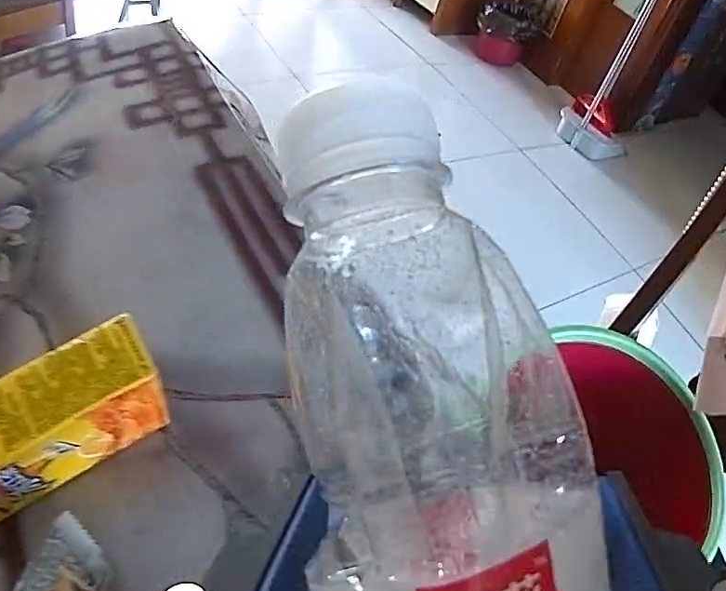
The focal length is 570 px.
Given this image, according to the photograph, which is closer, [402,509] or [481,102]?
[402,509]

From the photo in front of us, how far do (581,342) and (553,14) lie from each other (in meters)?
2.236

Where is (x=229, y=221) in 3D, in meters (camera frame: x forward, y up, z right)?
(0.386, 0.051, -0.093)

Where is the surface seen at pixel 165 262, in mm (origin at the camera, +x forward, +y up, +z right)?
(355, 22, -128)

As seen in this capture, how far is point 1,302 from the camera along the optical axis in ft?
1.030

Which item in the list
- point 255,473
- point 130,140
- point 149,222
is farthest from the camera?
point 130,140

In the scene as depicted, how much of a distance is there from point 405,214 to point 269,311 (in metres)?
0.255

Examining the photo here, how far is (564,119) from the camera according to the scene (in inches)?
79.36

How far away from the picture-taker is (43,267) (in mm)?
336

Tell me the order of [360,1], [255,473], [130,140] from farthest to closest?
1. [360,1]
2. [130,140]
3. [255,473]

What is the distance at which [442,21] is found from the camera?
7.893ft

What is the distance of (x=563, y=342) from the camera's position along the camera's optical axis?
476 millimetres

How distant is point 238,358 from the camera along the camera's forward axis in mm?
320

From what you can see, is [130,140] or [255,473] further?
[130,140]

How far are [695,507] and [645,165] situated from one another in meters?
1.994

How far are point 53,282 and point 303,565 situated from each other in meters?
0.309

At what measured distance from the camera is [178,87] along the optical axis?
484 millimetres

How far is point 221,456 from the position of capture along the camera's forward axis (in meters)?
0.282

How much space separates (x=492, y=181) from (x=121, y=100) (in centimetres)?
146.4

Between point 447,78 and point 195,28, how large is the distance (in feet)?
3.511

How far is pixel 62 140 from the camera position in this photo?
1.369ft

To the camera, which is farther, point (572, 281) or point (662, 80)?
point (662, 80)

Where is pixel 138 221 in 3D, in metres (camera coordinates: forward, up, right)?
(0.374, 0.052, -0.157)
